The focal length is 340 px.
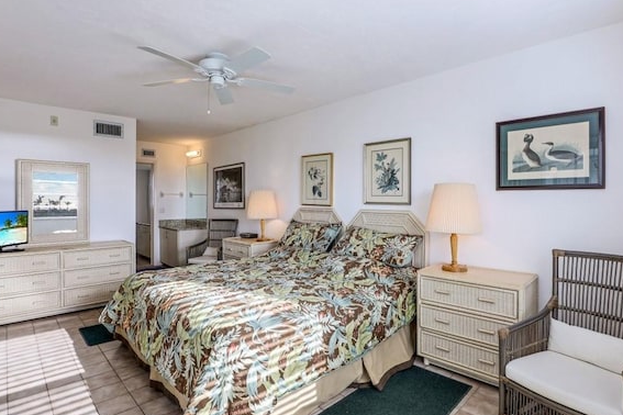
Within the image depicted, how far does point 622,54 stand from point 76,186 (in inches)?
220

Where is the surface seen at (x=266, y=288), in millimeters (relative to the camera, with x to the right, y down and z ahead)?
(-335, 605, 2518)

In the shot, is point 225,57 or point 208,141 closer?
point 225,57

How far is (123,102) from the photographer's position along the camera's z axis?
4001 mm

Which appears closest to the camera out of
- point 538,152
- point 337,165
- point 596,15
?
point 596,15

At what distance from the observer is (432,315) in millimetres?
2592

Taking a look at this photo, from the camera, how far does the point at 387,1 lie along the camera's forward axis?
6.42 feet

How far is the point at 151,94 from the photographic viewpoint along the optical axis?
3.69 m

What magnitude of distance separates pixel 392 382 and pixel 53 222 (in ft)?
14.3

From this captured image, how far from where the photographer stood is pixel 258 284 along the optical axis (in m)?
2.62

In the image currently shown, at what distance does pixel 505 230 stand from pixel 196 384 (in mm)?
2469

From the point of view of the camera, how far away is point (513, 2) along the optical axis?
1960 millimetres

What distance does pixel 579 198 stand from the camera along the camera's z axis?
233 cm

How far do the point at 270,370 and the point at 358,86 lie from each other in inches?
109

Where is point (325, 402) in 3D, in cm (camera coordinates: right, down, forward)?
(10, 130, 222)

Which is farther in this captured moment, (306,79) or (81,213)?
(81,213)

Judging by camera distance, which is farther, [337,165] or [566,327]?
[337,165]

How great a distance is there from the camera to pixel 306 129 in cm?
435

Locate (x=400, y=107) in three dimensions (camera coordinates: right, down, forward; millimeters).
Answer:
(894, -1007, 3347)

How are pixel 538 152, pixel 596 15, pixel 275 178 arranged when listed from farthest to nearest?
pixel 275 178 → pixel 538 152 → pixel 596 15

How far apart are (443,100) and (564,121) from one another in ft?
3.18

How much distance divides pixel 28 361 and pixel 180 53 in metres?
2.81

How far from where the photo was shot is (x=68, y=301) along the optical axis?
13.2ft
